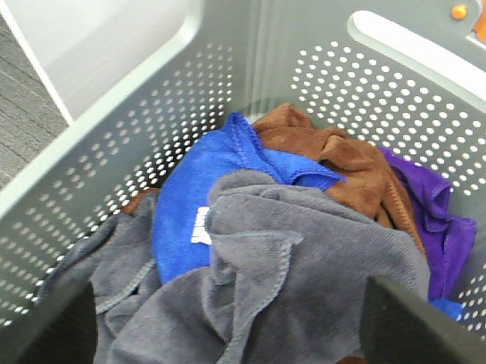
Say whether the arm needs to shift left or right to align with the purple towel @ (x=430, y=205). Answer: right
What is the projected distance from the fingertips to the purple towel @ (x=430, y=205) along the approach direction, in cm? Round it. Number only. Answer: 22
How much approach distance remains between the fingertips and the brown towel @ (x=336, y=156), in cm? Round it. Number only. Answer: 21
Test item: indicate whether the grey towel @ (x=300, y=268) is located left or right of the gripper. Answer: right
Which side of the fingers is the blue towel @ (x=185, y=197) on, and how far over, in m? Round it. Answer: 0.03 to the left
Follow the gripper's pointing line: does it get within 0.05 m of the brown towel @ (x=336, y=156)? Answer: No.
